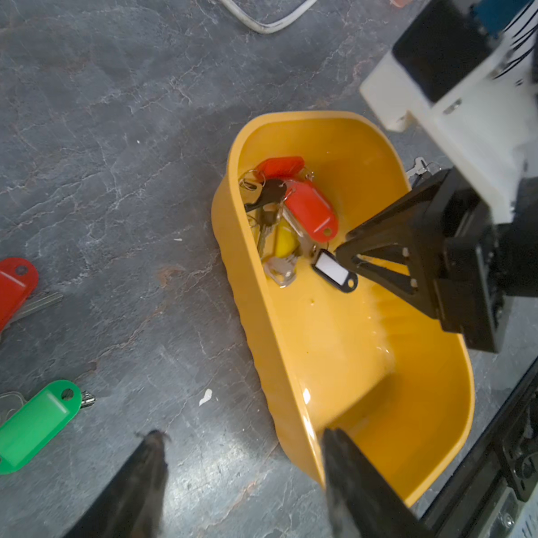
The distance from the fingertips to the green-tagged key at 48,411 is 13 centimetres.
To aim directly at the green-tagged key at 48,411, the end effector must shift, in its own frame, down.
